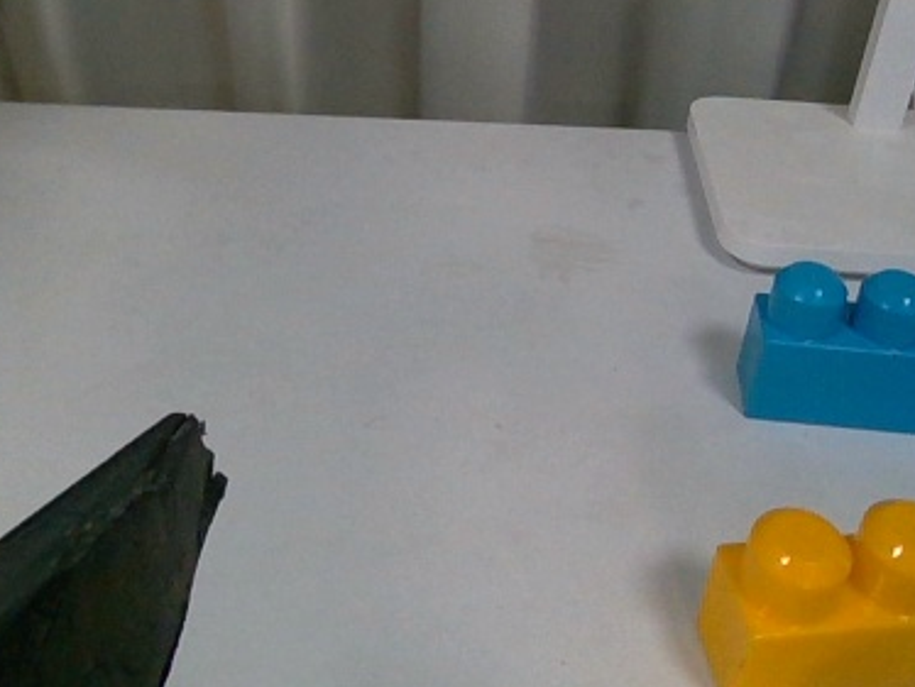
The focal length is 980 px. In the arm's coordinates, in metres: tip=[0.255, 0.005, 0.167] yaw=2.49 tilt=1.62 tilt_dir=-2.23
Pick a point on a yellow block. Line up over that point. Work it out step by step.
Yellow block: pixel (835, 609)
Where the gripper would land: below the image
Gap right in the image ≈ 0.080 m
Gap up in the image ≈ 0.103 m
Image right, in the arm's axes = (cos(yaw), sin(yaw)) = (cos(2.49), sin(2.49)) = (-0.795, 0.606)
Image up, in the arm's axes = (-sin(yaw), cos(yaw)) = (-0.606, -0.795)
Move = gap right × image right + gap up × image up = 0.080 × (-0.795, 0.606) + 0.103 × (-0.606, -0.795) = (-0.126, -0.033) m
New position = tip + move = (0.255, 0.005) + (-0.126, -0.033) = (0.129, -0.028) m
Distance to move = √((-0.126)² + (-0.033)²) = 0.130 m
Already lined up (within 0.02 m)? 0.130 ≥ 0.02, so no
